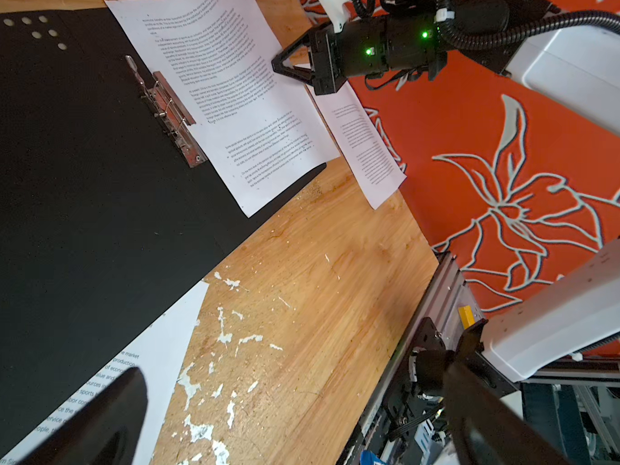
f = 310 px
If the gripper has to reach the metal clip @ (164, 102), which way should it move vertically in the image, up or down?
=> Up.
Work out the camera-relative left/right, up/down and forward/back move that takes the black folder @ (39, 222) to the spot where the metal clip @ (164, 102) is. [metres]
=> 0.060 meters to the right, 0.130 meters up, 0.110 meters forward.
